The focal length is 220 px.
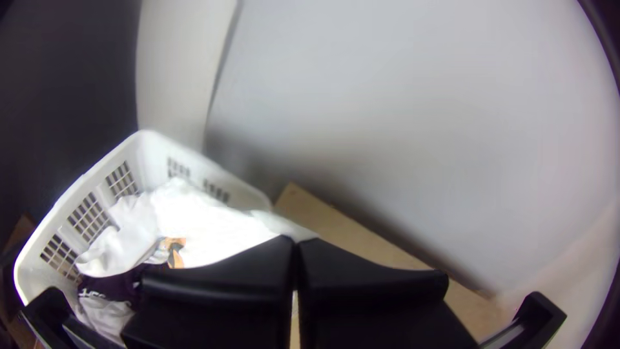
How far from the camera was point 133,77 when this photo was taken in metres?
0.86

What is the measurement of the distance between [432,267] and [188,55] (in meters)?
1.36

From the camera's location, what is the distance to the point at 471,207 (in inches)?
23.41

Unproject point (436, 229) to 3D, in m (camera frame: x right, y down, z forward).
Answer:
(0.538, 0.193, 0.707)

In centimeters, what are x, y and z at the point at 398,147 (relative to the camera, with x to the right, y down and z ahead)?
(31.1, -9.5, 60.9)

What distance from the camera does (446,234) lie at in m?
0.70

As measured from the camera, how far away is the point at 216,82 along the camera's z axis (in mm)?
723

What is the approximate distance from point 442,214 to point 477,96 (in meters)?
0.43

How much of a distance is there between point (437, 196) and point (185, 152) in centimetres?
77.1

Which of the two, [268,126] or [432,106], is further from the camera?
[268,126]

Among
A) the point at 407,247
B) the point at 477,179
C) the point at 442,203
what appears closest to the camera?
the point at 477,179

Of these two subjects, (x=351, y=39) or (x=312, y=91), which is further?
(x=312, y=91)

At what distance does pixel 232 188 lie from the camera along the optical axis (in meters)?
0.49

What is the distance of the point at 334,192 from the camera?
0.80 m

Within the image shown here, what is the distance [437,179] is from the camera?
23.94 inches

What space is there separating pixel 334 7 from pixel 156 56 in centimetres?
78.6

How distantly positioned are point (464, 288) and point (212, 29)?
130.6 cm

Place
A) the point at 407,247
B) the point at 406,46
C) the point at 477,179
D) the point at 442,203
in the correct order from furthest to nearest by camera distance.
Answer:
the point at 407,247 → the point at 442,203 → the point at 477,179 → the point at 406,46

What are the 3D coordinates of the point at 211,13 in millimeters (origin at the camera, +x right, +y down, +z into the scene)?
(-281, -562, 564)

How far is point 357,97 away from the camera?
57.9cm

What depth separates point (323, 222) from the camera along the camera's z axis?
0.54 meters

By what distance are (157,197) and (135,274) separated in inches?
8.09

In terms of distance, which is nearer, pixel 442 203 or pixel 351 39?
pixel 351 39
